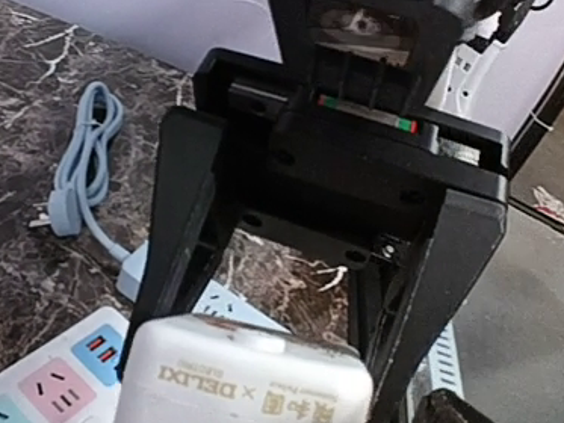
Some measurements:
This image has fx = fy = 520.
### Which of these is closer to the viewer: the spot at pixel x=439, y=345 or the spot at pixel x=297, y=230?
spot at pixel x=297, y=230

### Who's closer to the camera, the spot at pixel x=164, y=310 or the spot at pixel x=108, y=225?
spot at pixel x=164, y=310

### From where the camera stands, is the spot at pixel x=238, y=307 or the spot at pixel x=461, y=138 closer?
spot at pixel x=461, y=138

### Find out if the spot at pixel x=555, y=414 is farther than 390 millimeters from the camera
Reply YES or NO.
YES

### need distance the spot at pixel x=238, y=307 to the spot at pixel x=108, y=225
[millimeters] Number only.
132

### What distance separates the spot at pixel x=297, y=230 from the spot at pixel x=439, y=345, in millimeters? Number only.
361

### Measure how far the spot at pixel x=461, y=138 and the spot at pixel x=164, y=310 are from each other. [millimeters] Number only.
100

